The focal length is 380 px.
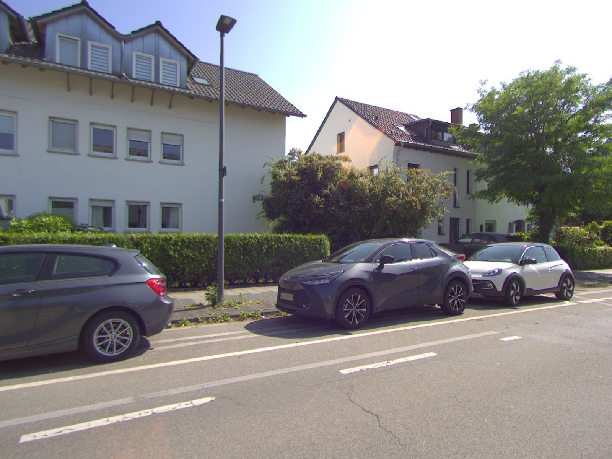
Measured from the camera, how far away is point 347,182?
15.2 metres

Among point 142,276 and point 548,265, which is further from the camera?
point 548,265

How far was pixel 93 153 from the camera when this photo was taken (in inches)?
553

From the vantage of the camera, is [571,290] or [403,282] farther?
[571,290]

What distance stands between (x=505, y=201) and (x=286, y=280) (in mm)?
24844

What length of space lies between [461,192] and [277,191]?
557 inches

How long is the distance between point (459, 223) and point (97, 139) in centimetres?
2027

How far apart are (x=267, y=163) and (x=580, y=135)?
1570 cm

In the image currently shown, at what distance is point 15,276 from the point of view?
426 centimetres

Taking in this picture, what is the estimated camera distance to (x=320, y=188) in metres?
14.4

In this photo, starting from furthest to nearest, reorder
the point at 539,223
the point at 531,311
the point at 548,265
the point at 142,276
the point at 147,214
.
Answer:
the point at 539,223 > the point at 147,214 > the point at 548,265 > the point at 531,311 > the point at 142,276

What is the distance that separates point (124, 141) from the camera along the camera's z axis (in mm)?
14625

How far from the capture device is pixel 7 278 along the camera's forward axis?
13.8ft

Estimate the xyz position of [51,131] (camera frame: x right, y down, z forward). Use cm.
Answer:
(-909, -339, 1353)

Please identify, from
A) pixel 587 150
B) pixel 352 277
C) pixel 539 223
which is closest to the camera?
pixel 352 277

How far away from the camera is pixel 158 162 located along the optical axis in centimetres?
1516

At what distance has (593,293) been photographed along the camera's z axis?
9721 mm

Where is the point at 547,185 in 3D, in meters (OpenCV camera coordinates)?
(11.80, -2.06, 18.37)

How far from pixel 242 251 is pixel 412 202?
6363 mm

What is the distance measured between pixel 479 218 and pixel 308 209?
15427 millimetres

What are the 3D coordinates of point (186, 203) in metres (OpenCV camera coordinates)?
(-4.97, -1.03, 15.70)

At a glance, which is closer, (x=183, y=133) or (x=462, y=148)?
(x=183, y=133)

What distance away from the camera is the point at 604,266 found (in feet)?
61.1
